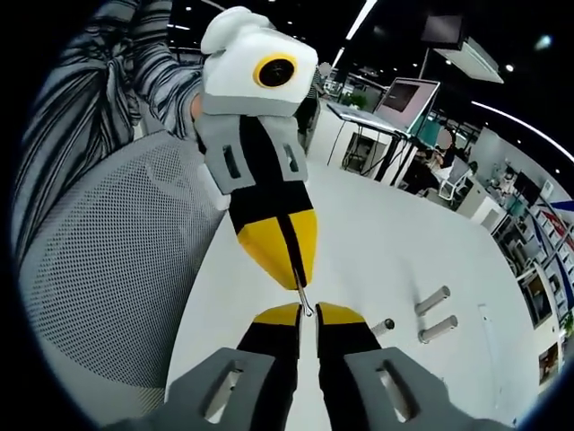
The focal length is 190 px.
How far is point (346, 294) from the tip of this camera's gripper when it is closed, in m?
0.140

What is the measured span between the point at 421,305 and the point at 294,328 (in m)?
0.264

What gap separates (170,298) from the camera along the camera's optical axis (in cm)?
18.7

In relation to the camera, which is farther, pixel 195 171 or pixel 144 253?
pixel 195 171

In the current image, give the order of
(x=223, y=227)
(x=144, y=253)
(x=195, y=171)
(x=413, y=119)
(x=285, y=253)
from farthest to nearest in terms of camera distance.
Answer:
(x=413, y=119) > (x=223, y=227) > (x=195, y=171) > (x=144, y=253) > (x=285, y=253)

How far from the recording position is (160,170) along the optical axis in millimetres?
189

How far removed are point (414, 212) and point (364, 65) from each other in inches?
178.24

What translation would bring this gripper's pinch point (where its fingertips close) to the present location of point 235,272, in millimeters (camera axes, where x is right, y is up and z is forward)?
(-86, -7, 105)

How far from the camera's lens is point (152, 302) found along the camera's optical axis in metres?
0.157

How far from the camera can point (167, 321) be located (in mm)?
169

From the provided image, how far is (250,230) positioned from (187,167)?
21.0 cm

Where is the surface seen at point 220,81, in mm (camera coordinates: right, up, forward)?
(-46, 82, 83)

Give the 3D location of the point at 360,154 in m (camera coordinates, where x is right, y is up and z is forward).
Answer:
(0.855, 0.895, 2.430)

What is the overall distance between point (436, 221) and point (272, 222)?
1.959ft

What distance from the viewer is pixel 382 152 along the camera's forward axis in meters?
1.803

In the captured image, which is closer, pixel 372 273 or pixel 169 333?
pixel 169 333

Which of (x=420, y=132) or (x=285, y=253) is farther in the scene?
(x=420, y=132)

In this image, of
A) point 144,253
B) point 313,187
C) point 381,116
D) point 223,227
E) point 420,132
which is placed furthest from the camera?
point 420,132

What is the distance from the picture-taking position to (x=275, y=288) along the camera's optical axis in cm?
22.8

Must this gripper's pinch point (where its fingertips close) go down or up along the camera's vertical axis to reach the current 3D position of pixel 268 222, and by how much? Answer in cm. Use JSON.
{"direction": "up", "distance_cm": 6.0}

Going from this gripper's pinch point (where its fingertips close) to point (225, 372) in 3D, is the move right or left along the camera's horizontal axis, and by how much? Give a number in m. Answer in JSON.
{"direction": "left", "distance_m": 0.027}

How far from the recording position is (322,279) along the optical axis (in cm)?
25.5

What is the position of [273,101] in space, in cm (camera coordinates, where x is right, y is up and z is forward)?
(-1.7, 8.4, 11.5)

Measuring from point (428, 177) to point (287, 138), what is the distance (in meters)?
2.385

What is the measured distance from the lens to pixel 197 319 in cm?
17.0

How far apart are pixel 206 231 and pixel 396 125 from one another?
26.58 inches

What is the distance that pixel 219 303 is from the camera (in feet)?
0.633
